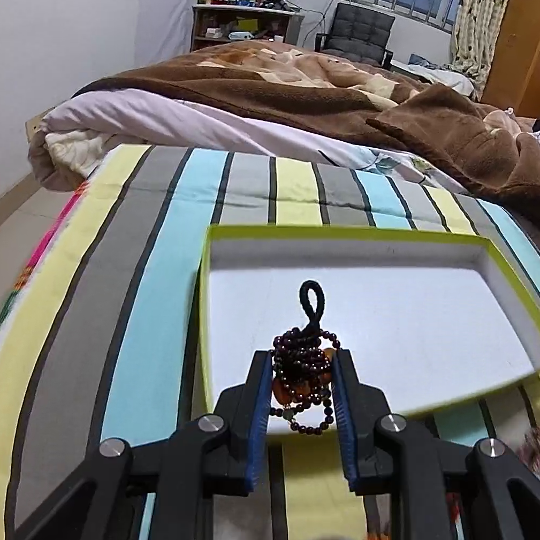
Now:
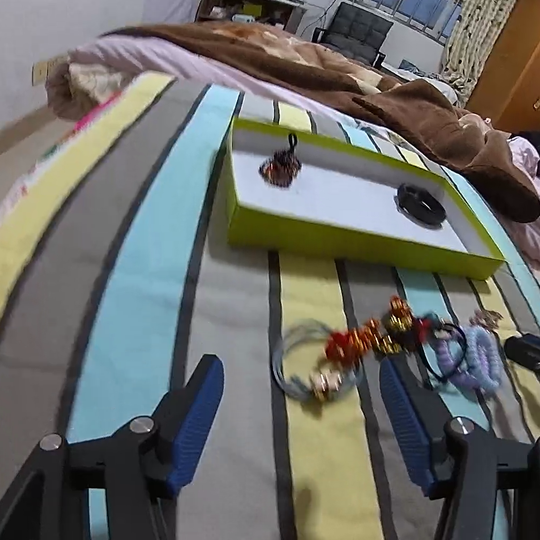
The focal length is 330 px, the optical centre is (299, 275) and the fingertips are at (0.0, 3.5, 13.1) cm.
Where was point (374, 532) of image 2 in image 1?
out of view
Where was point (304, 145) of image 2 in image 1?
[305, 241]
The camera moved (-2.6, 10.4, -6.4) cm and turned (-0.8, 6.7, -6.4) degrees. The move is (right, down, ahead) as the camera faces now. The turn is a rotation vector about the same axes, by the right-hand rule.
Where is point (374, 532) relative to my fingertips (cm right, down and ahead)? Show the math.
In image 1: out of view, so can't triangulate
Depth: about 12.1 cm
Right of the camera: about 3.6 cm
Down from the camera: about 12.4 cm
Offset = (right, down, depth) - fingertips = (3.6, 12.4, 12.1) - (0.0, 3.5, 13.1) = (3.6, 8.9, -1.0) cm
Between the fingers? no
